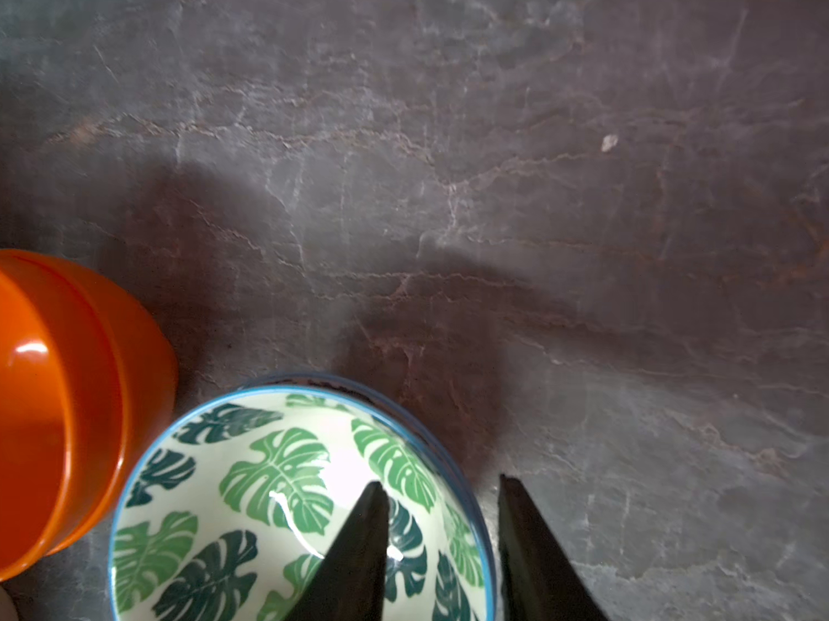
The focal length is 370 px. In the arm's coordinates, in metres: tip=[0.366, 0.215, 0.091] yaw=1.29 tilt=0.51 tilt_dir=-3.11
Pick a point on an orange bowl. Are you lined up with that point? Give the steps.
Orange bowl: at (19, 413)
Where the gripper would land: (447, 476)
Gap right in the picture ≈ -0.207 m
Gap up in the picture ≈ -0.003 m
Picture right, in the arm's axes = (cos(yaw), sin(yaw)) = (cos(1.29), sin(1.29)) = (0.277, 0.961)
Picture up, in the arm's axes = (-sin(yaw), cos(yaw)) = (-0.961, 0.277)
Move = gap right × picture right + gap up × picture up = -0.207 × (0.277, 0.961) + (-0.003) × (-0.961, 0.277) = (-0.054, -0.200) m
New position = tip + move = (0.366, 0.215) + (-0.054, -0.200) = (0.312, 0.015) m
Distance to move = √((-0.054)² + (-0.200)²) = 0.207 m
Lined up (within 0.02 m)? 0.207 ≥ 0.02, so no
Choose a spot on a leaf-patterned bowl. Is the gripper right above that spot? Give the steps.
Leaf-patterned bowl: at (246, 485)
Where the gripper would land: (447, 476)
Gap right in the picture ≈ -0.084 m
Gap up in the picture ≈ -0.021 m
Picture right, in the arm's axes = (cos(yaw), sin(yaw)) = (cos(1.29), sin(1.29)) = (0.277, 0.961)
Picture up, in the arm's axes = (-sin(yaw), cos(yaw)) = (-0.961, 0.277)
Move = gap right × picture right + gap up × picture up = -0.084 × (0.277, 0.961) + (-0.021) × (-0.961, 0.277) = (-0.003, -0.087) m
New position = tip + move = (0.366, 0.215) + (-0.003, -0.087) = (0.363, 0.128) m
Distance to move = √((-0.003)² + (-0.087)²) = 0.087 m
Lined up (within 0.02 m)? 0.087 ≥ 0.02, so no
